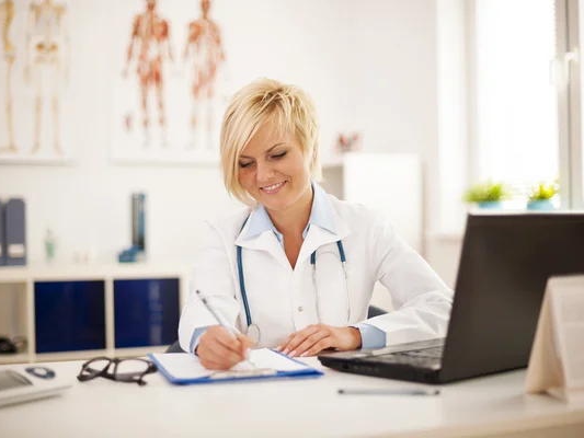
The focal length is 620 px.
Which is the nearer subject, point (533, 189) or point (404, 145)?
point (533, 189)

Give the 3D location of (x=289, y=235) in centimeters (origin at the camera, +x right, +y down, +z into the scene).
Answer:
(-1, 5, 184)

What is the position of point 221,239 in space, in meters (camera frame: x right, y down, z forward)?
(-0.20, 0.06, 1.77)

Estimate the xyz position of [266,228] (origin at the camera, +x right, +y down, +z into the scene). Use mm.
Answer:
(-72, 26, 1770)

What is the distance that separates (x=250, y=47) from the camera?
4023 millimetres

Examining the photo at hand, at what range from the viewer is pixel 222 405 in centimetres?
96

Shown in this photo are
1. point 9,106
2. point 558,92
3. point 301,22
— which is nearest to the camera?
point 558,92

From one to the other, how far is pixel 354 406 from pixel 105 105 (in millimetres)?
3141

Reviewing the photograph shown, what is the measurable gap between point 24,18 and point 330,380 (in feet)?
10.6

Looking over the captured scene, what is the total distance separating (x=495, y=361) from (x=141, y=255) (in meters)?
2.70

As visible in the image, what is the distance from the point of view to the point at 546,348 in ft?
3.34

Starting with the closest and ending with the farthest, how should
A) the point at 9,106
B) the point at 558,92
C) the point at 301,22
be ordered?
the point at 558,92 < the point at 9,106 < the point at 301,22

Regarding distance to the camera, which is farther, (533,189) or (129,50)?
(129,50)

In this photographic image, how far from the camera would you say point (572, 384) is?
0.99 m

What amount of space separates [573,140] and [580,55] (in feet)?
1.26

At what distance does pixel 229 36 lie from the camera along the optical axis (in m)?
3.96

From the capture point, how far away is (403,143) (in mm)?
3887

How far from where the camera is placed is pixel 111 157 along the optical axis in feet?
12.0

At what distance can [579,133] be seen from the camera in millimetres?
2785

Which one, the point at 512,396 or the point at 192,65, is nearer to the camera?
the point at 512,396

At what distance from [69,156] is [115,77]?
0.55m

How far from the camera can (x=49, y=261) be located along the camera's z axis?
3.42 m

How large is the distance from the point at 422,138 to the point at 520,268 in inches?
110
